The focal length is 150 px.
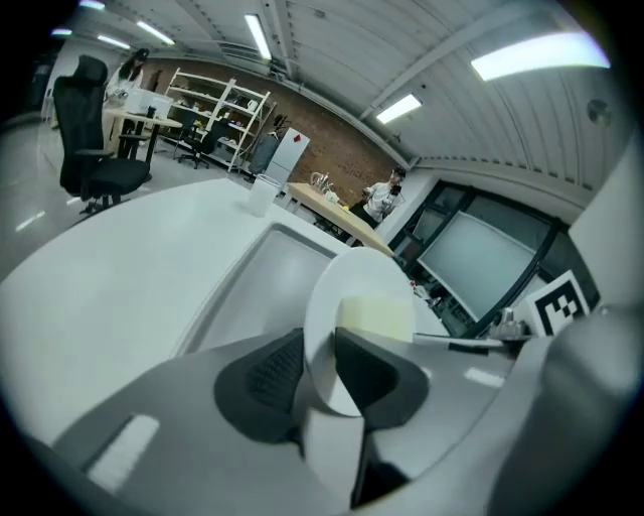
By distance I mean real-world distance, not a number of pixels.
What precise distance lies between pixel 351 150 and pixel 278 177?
1.885 metres

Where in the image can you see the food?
(374, 317)

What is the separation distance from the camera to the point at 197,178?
1769mm

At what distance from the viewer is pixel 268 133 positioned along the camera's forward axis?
2522 millimetres

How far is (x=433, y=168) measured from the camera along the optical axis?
2534 millimetres

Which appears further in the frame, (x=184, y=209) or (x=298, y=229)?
(x=298, y=229)

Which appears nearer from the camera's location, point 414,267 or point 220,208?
point 220,208

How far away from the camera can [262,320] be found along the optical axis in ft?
0.406

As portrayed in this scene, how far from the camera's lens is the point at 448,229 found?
229.6 cm

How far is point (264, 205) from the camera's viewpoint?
0.295 meters

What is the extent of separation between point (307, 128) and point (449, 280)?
4.225m

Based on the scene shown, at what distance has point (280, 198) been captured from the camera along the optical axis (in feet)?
10.640

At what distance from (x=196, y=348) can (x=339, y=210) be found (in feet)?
4.405

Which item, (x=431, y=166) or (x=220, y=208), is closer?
(x=220, y=208)

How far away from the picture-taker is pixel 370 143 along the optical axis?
10.202 ft

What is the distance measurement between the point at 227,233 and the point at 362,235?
983 mm

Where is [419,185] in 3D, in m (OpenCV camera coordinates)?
(2.142, -1.570, 2.818)

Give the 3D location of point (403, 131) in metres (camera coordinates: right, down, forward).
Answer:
(1.667, -2.575, 2.354)
